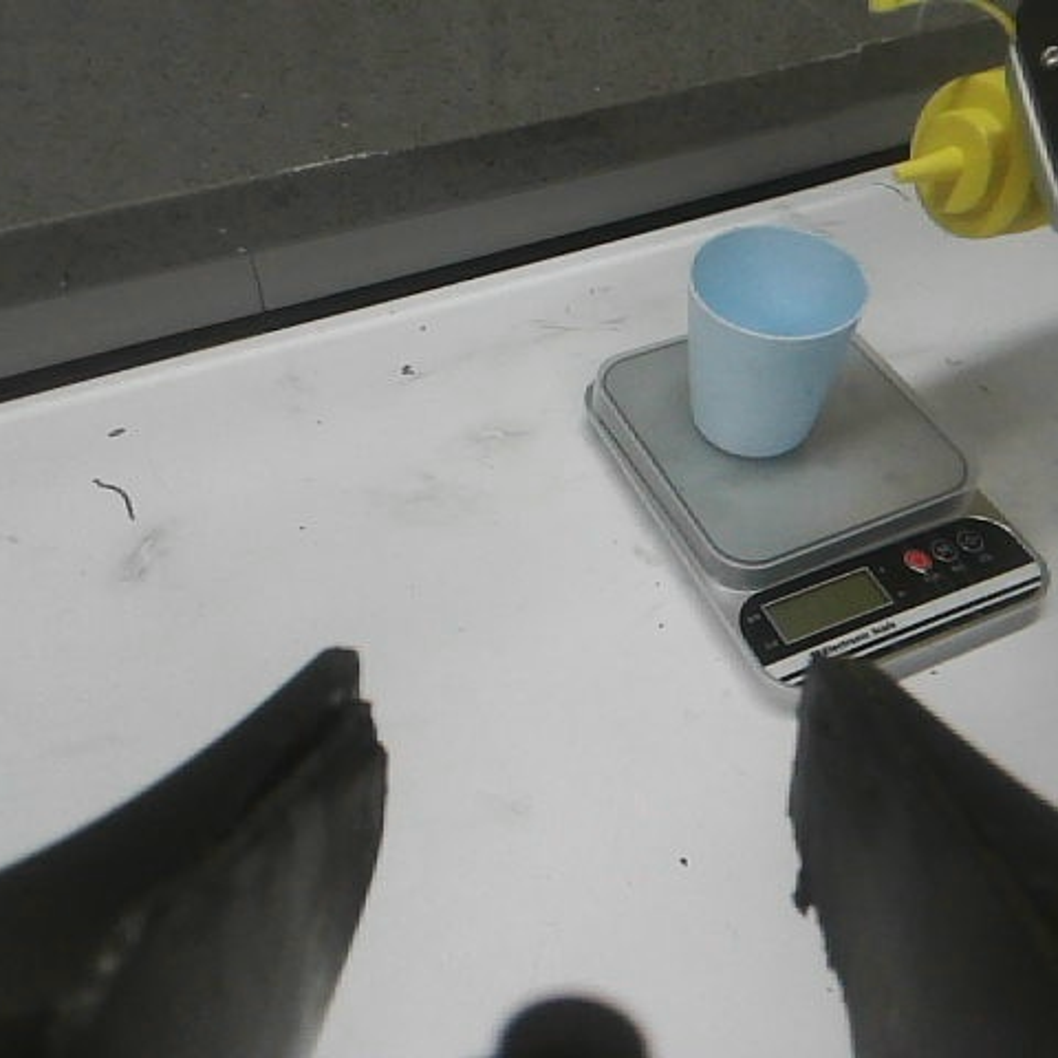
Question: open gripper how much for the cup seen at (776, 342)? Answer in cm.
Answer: Roughly 6.6 centimeters.

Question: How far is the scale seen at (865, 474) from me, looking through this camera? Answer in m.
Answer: It's roughly 0.489 meters from the lens.

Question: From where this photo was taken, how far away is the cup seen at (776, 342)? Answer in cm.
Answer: Its depth is about 42.6 centimeters.

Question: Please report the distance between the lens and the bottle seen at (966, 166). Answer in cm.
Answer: I'd estimate 40.1 centimeters.

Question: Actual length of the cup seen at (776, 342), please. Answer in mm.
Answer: Best guess, 101 millimeters.

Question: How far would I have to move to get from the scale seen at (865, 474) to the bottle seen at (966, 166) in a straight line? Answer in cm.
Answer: They're about 14.4 centimeters apart.

